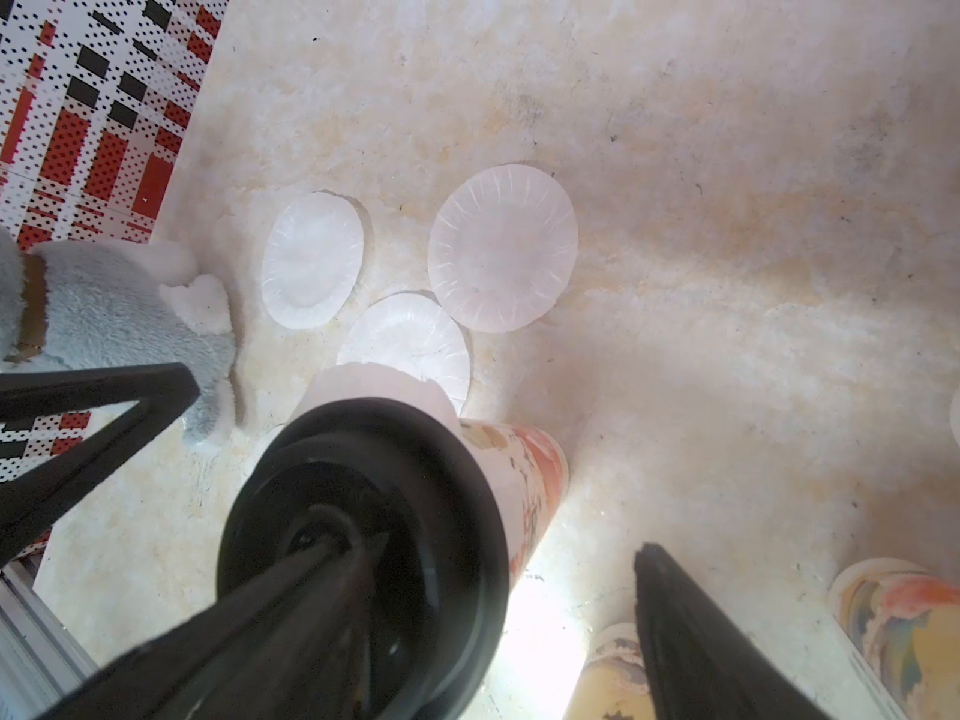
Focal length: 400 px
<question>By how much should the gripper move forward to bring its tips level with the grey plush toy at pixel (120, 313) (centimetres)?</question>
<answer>22.2 cm</answer>
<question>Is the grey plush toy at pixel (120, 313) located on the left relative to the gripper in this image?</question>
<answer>Yes</answer>
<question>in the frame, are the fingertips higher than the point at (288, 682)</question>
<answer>Yes</answer>
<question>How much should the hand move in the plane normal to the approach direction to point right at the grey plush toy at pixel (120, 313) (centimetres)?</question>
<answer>Left by 29.1 cm / down by 2.3 cm</answer>
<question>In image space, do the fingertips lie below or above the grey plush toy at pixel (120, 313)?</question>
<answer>Below</answer>
